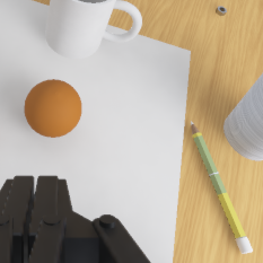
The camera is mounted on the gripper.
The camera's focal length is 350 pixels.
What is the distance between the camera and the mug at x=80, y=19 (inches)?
Roughly 13.5 inches.
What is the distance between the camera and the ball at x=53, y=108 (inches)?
Roughly 12.1 inches.
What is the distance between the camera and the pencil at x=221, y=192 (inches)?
Roughly 14.9 inches.
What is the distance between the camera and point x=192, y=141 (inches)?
Roughly 16.0 inches.
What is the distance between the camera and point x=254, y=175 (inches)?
Roughly 16.2 inches.
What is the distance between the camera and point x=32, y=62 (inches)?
Roughly 15.0 inches.
